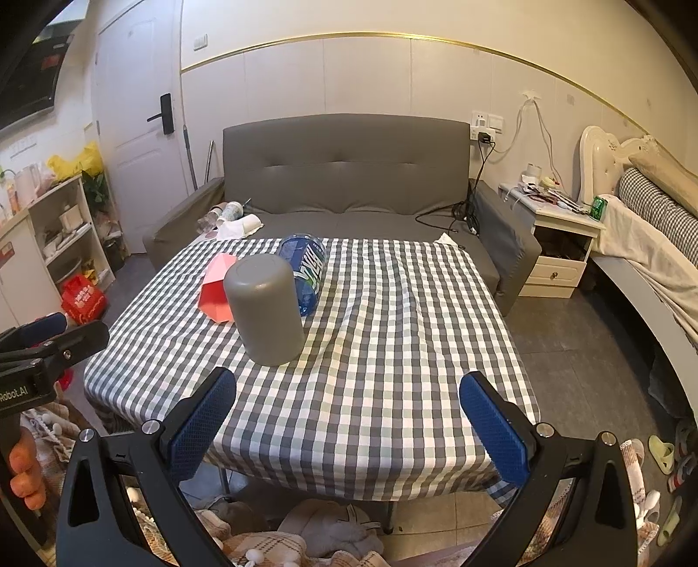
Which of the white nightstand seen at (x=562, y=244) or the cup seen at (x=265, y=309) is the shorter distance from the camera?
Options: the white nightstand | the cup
the cup

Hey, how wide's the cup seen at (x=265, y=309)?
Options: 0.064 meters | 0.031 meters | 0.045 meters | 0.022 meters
0.064 meters

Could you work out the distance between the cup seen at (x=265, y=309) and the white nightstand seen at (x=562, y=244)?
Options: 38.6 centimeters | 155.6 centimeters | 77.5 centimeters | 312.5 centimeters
155.6 centimeters

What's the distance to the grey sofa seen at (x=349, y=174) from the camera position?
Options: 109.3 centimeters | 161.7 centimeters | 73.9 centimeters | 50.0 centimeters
109.3 centimeters

